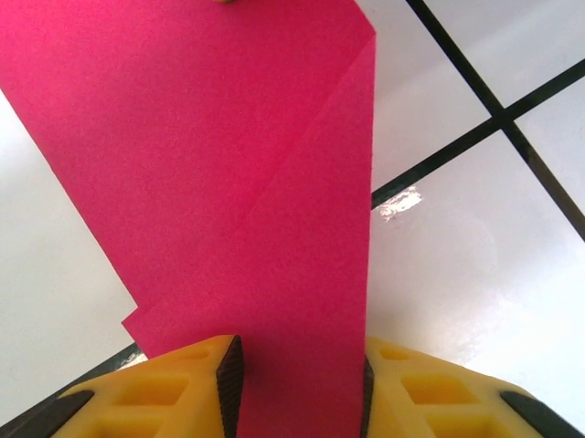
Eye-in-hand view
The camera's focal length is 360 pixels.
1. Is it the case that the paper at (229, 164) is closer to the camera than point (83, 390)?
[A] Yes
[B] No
B
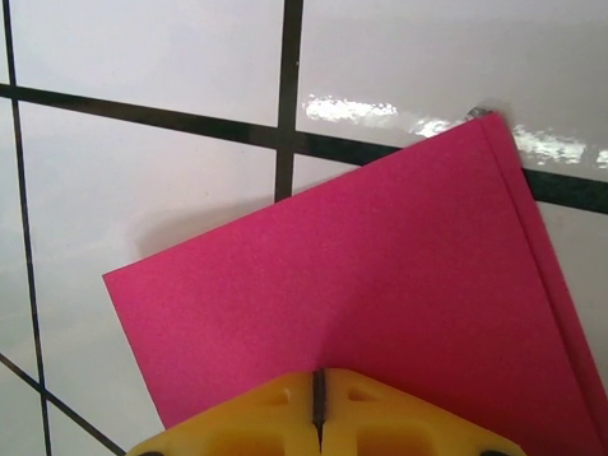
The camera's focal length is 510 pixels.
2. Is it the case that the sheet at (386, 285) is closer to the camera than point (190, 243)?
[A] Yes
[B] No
A
